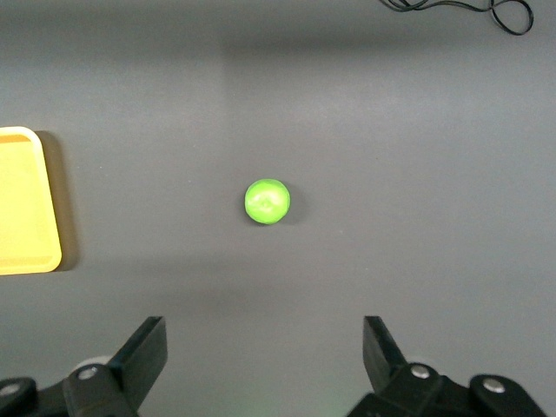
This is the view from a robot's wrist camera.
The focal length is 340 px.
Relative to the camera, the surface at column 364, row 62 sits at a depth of 57.2 centimeters.
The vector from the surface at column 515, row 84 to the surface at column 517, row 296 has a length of 39.0 centimeters.
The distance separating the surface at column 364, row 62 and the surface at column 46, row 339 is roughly 81.6 centimeters.
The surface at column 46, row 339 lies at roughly 68.0 centimeters from the camera.
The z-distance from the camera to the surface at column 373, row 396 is 8.6 centimeters.
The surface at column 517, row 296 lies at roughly 63.8 centimeters from the camera.
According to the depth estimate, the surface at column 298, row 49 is 57.2 centimeters from the camera.
